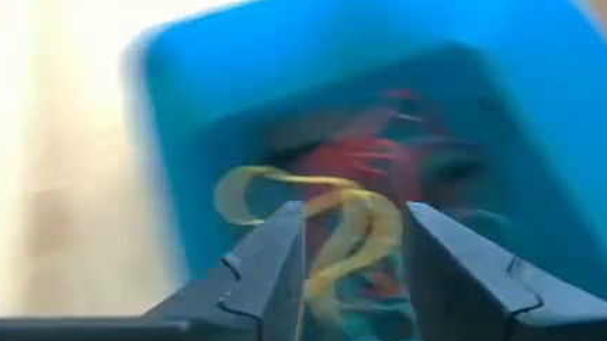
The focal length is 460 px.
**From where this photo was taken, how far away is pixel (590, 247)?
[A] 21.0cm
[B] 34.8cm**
A

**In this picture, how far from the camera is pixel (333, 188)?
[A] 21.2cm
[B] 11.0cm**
A

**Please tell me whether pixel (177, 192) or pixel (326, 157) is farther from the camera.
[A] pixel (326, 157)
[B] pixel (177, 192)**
A

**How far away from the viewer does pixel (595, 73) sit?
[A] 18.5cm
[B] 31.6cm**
A

